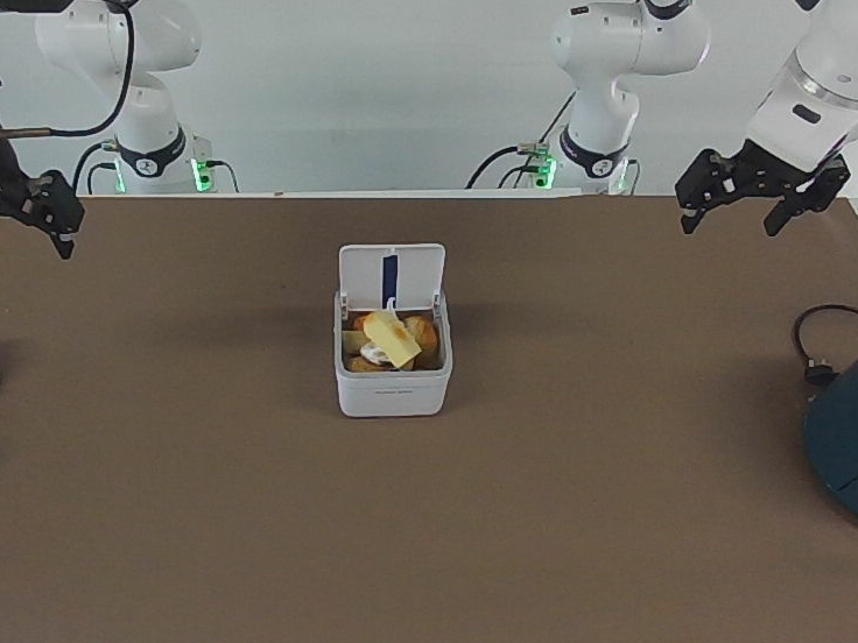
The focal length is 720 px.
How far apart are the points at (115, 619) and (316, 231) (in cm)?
65.8
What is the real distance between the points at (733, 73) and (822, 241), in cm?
80.6
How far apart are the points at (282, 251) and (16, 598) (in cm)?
61.7
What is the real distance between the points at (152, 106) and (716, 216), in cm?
98.2
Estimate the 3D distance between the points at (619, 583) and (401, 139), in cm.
138.0
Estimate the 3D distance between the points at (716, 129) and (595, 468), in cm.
139.1
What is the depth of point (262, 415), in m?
0.992
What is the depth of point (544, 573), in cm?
87.2
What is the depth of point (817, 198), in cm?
71.1
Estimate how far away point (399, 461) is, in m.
0.955
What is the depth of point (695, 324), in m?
1.098
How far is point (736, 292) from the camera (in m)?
1.134
